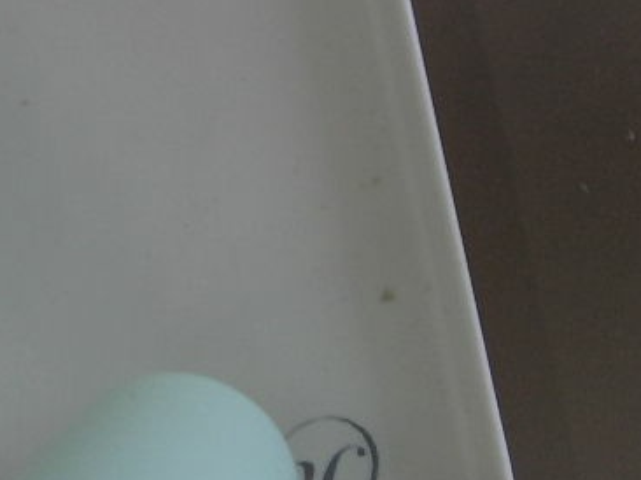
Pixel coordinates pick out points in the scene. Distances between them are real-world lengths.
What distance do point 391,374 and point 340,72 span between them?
0.077 metres

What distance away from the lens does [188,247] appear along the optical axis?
0.684 ft

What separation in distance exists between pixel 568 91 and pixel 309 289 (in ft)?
0.264

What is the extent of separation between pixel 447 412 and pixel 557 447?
27 mm

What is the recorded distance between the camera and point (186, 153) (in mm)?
207

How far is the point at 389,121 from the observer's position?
0.205 m

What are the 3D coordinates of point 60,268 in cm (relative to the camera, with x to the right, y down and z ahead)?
(-6.9, 0.8, 21.0)

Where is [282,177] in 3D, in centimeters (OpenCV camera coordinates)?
(-1.0, -1.6, 20.7)

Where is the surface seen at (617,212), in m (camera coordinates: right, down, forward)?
(0.071, -0.007, 0.205)

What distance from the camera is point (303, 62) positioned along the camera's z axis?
0.205 m

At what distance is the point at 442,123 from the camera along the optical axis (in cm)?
20.6

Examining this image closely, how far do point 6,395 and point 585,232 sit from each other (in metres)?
0.154

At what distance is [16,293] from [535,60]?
0.146 metres

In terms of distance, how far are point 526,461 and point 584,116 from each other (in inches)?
3.36

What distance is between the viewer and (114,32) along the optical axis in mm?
207

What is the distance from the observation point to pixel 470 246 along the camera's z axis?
0.207 metres

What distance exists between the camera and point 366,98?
205 millimetres

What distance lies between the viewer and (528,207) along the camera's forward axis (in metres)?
0.206
